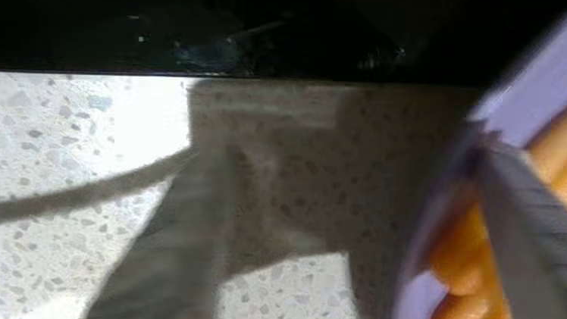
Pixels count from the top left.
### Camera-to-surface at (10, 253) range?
Close to 149 mm.

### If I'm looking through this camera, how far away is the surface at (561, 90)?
The surface at (561, 90) sits about 124 mm away.

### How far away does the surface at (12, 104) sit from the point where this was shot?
Approximately 136 mm.

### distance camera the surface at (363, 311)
That's 162 mm.

